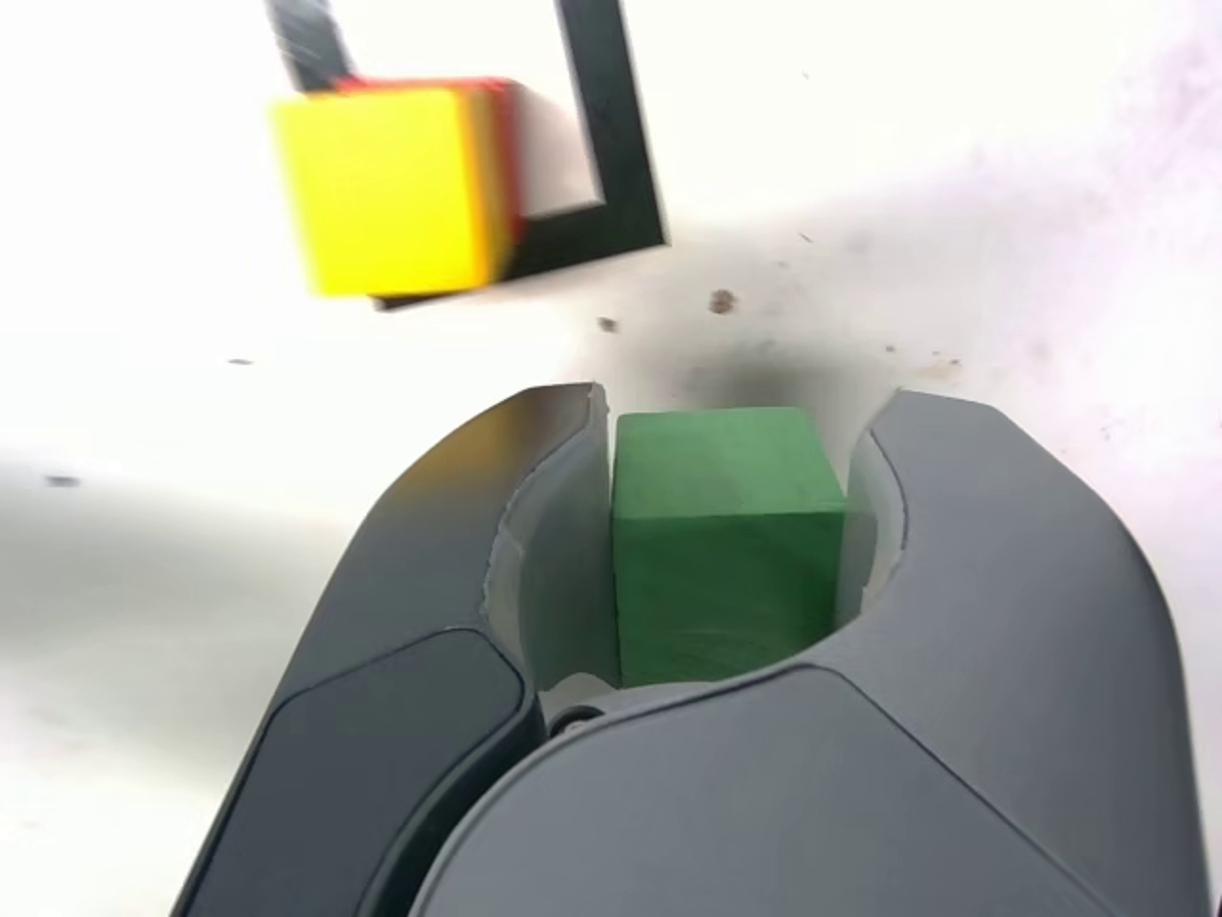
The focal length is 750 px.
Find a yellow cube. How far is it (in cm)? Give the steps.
Pixel: (396, 172)
Endpoints: (382, 90), (407, 292)
Size in the image = √((407 - 382)² + (292 - 90)²) = 204 px
True size ≈ 4.0 cm
Distance = focal length × true size / size in the image = 750 × 4.0 / 204 = 14.7 cm
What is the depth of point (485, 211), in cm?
16.6
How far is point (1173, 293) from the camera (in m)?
0.246
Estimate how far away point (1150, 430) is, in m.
0.268
